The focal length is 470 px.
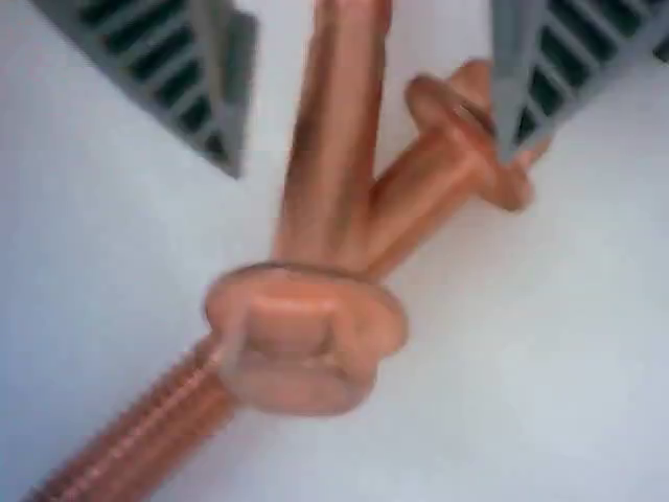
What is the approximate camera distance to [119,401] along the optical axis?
144 millimetres

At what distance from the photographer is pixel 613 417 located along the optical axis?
141mm

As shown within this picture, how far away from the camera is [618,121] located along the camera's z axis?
111 mm

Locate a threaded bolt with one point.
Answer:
(125, 438)

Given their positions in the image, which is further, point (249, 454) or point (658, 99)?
point (249, 454)

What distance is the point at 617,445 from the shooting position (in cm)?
14.4

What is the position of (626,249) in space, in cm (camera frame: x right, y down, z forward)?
(7.8, 0.1, 12.2)

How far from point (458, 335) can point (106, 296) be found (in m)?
0.098

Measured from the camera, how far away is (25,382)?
14.3 cm

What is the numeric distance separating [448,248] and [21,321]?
0.120 meters

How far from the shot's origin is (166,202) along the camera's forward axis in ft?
0.398

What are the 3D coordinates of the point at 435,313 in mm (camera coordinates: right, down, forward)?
(31, 19, 130)

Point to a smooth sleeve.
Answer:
[335, 136]

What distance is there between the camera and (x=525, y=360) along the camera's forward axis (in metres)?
0.135

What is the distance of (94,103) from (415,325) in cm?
9.9

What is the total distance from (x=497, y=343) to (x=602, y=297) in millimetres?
30

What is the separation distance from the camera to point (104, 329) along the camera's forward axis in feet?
0.445

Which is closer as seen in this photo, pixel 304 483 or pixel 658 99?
pixel 658 99
